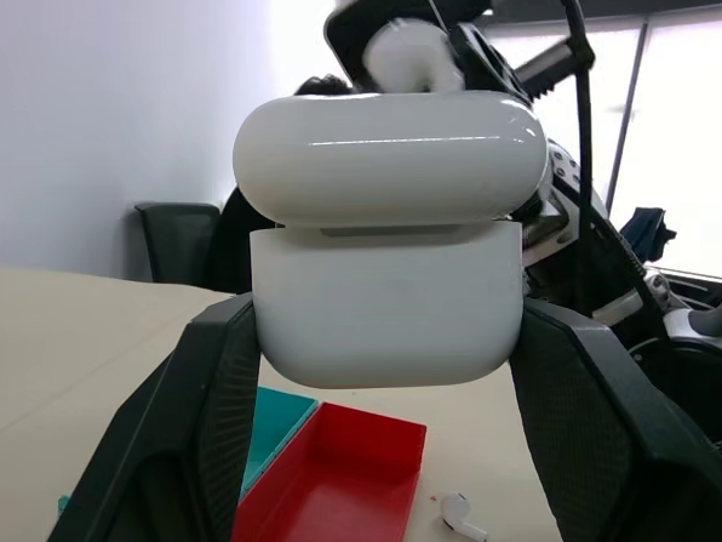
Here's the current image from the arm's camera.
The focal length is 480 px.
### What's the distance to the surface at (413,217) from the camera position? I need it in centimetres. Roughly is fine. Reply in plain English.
The camera sees the surface at (413,217) at a depth of 8 centimetres.

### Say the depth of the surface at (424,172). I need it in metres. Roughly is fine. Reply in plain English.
Along the camera's viewing axis, the surface at (424,172) is 0.08 metres out.

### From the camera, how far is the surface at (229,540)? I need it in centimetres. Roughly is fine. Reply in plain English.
The surface at (229,540) has a depth from the camera of 7 centimetres.

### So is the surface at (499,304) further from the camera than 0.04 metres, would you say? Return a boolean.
true

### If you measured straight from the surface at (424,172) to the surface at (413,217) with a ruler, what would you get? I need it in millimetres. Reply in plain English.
A straight line from the surface at (424,172) to the surface at (413,217) would be 8 millimetres long.

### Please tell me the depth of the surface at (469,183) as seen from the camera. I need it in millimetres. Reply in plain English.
In this image, the depth of the surface at (469,183) is roughly 77 millimetres.

